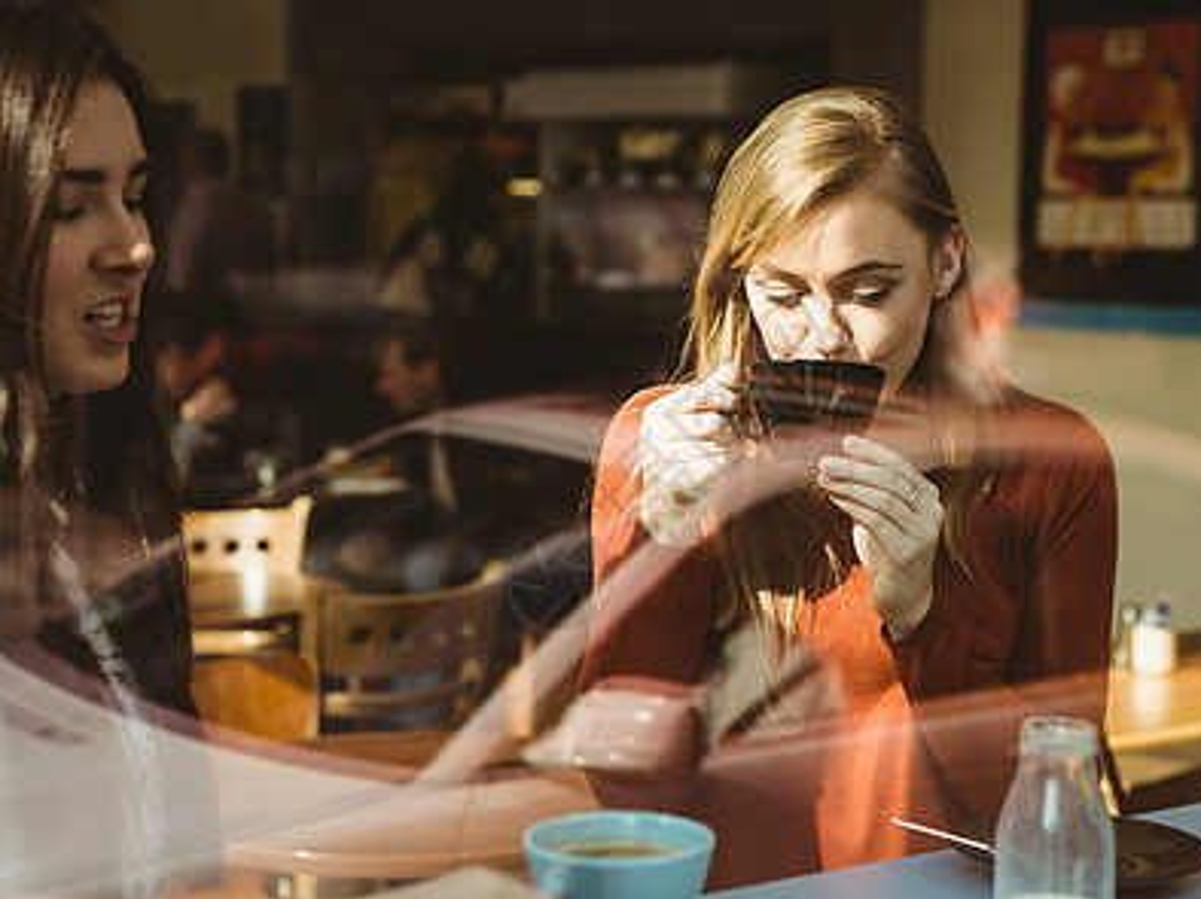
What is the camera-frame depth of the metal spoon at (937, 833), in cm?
136.8
